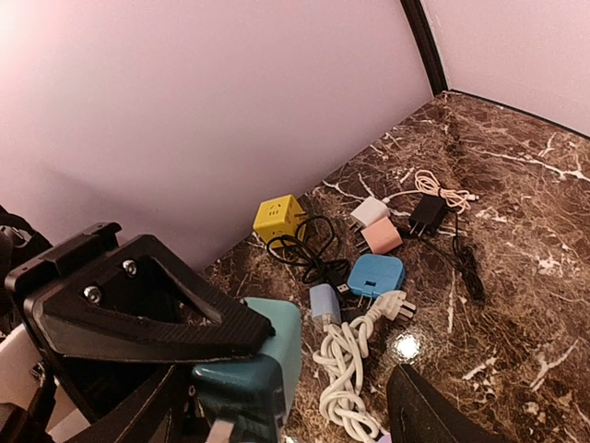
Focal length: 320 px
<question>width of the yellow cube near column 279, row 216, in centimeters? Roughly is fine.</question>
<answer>8 cm</answer>
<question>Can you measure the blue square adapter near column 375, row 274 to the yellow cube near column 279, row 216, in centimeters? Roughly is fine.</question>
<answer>17 cm</answer>
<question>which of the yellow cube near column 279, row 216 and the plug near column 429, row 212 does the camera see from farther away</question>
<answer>the yellow cube</answer>
